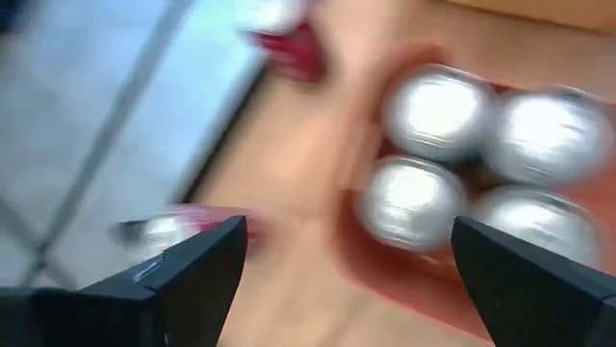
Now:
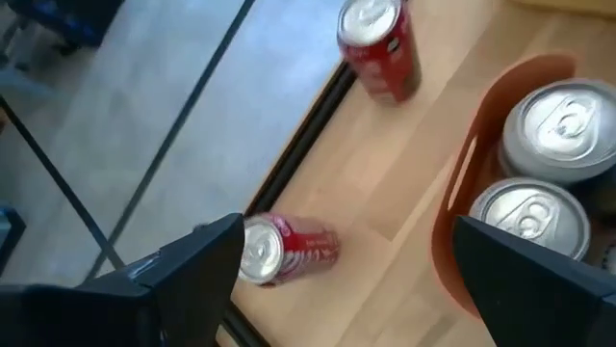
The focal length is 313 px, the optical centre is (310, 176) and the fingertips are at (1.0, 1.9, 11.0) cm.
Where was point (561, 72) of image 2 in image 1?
[427, 58]
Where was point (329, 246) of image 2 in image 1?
[253, 234]
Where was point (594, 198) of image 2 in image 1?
[474, 175]
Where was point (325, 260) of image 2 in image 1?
[252, 248]
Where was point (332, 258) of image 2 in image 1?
[257, 246]
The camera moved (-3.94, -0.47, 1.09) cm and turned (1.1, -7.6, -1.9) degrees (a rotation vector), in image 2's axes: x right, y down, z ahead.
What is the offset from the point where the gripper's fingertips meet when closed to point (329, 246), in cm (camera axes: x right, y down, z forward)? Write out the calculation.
Same point in image 1: (253, 234)
Lens distortion: small
Corrected for the turn = (253, 234) rotated by (-1.1, 7.6, 1.9) degrees = (293, 238)
Parallax in x = 293 - 329 = -36 px
Pixels from centre = 293 - 310 = -17 px
Depth = (focal length * move right - pixels from centre * move ahead) / parallax = (313 * (-3.94) - (-17) * 1.09) / (-36) = (-1233.22 - (-18.53)) / (-36) = -1214.69 / (-36) = 33.7 cm
Right of the camera = (x - centre x) * depth / focal length = (329 - 310) * 33.7 / 313 = 2.0 cm
Down from the camera = (y - centre y) * depth / focal length = (246 - 176) * 33.7 / 313 = 7.5 cm
Offset = (right, down, depth) - fingertips = (2.0, 7.5, 33.7) - (1.0, 1.9, 11.0) = (1.0, 5.6, 22.7) cm
If I closed now, would that point be between the fingertips? no
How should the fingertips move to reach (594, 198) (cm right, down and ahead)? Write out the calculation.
Same point in image 1: (474, 175)
Lens distortion: small
Corrected for the turn = (474, 175) rotated by (-1.1, 7.6, 1.9) degrees = (531, 188)
Parallax in x = 531 - 594 = -63 px
Pixels from centre = 531 - 310 = 221 px
Depth = (focal length * move right - pixels from centre * move ahead) / parallax = (313 * (-3.94) - 221 * 1.09) / (-63) = (-1233.22 - 240.89) / (-63) = -1474.11 / (-63) = 23.4 cm
Right of the camera ~ 21.6 cm
Down from the camera ~ 1.6 cm
Offset = (right, down, depth) - fingertips = (21.6, 1.6, 23.4) - (1.0, 1.9, 11.0) = (20.6, -0.3, 12.4) cm
If I closed now, would that point be between the fingertips? no
